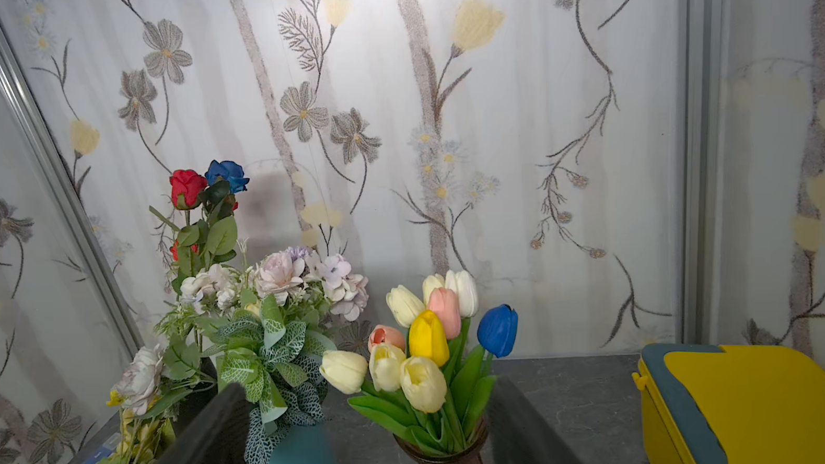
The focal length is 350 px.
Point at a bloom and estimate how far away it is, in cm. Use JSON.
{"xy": [421, 378], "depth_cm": 26.6}
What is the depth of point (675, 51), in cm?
50.5
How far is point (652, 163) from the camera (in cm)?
56.0
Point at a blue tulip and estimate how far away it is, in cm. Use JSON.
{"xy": [498, 326], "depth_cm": 32.2}
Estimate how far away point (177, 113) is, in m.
0.721
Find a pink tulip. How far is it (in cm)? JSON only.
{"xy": [442, 304], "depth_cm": 33.7}
